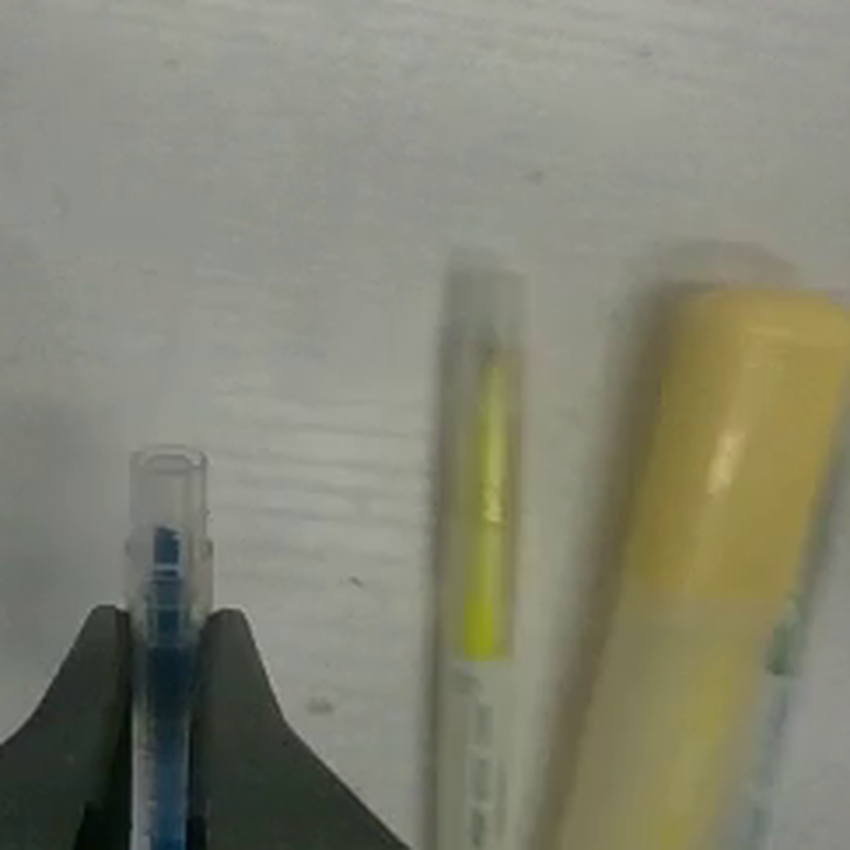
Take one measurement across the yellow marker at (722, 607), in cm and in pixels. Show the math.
Physical span ≈ 2.4 cm
Edges: (622, 584), (782, 622)
Apparent span = √((782 − 622)² + (622 − 584)²) = 164 px
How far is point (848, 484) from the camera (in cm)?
20.0
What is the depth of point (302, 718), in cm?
19.9
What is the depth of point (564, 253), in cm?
18.4
